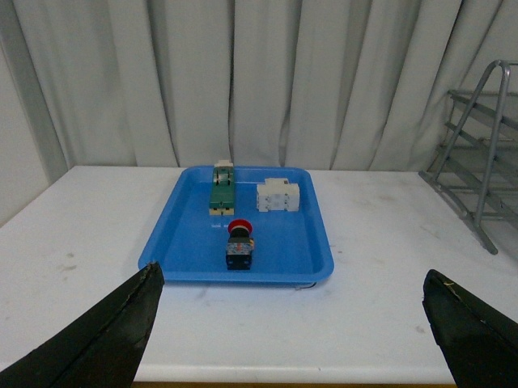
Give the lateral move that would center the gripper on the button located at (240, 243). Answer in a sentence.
The horizontal offset in the image from the tool tip to the button located at (240, 243) is 3.4 centimetres to the left.
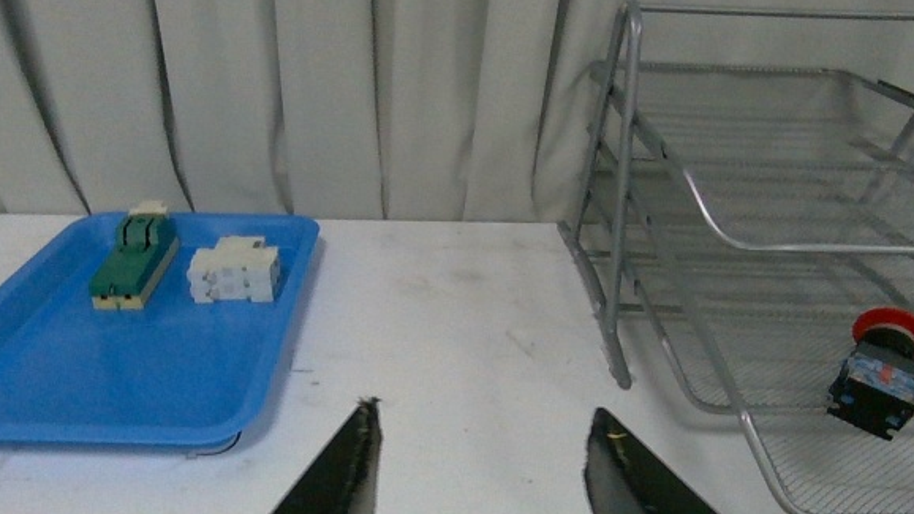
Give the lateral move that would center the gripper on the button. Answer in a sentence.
The horizontal offset in the image from the tool tip to the button is 24.1 centimetres to the right.
